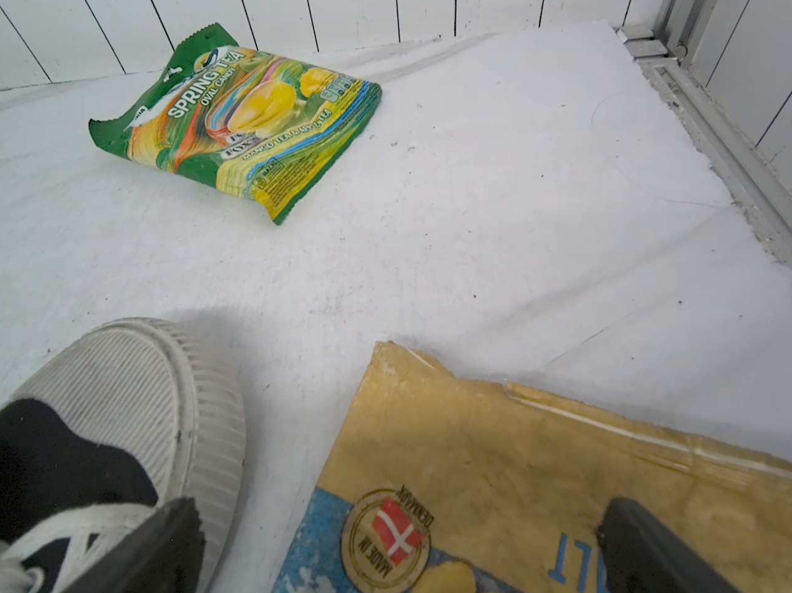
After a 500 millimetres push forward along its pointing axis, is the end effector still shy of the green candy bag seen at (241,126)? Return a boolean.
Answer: false
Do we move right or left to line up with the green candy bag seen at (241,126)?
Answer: left
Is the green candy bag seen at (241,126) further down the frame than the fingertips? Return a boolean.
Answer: false
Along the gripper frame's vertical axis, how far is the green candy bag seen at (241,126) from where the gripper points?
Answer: up: 53 millimetres
